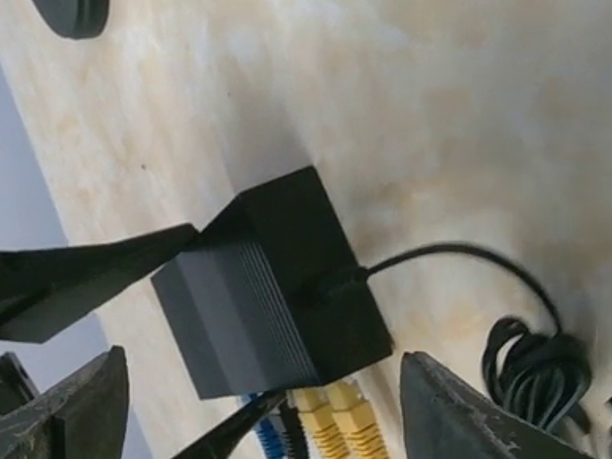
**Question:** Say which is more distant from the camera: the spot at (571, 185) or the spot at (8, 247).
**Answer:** The spot at (8, 247)

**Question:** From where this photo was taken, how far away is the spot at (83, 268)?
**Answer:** 23.5 centimeters

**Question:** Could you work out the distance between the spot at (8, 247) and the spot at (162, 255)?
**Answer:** 47.0 centimeters

